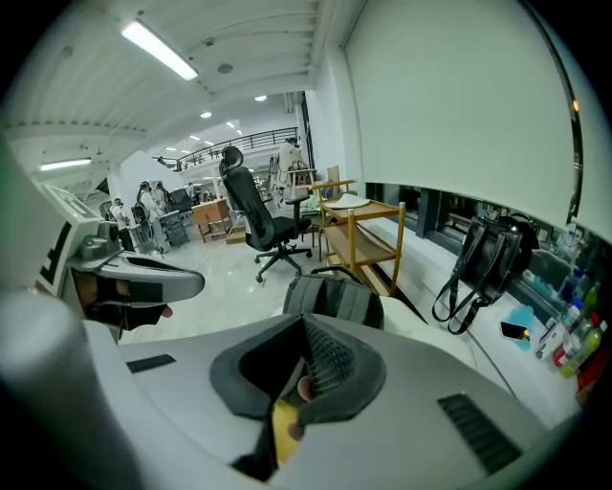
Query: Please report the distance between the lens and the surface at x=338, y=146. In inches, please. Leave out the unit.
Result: 62.1
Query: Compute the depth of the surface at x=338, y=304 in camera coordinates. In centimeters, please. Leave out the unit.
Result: 34.2
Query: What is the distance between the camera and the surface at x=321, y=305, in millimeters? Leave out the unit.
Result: 359
